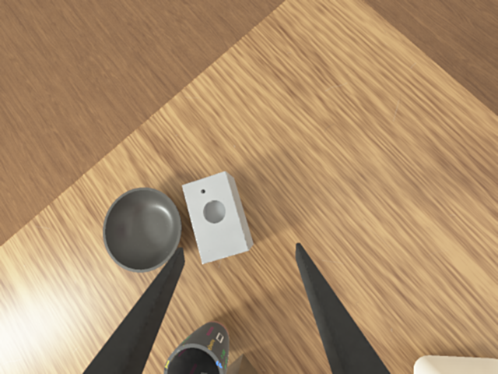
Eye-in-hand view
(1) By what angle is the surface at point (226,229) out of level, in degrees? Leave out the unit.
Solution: 0
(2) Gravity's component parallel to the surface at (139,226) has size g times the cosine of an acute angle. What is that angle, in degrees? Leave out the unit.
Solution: 90
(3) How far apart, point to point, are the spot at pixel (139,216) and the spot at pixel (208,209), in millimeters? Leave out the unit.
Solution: 101
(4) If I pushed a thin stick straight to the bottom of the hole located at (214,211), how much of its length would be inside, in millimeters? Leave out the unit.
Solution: 7
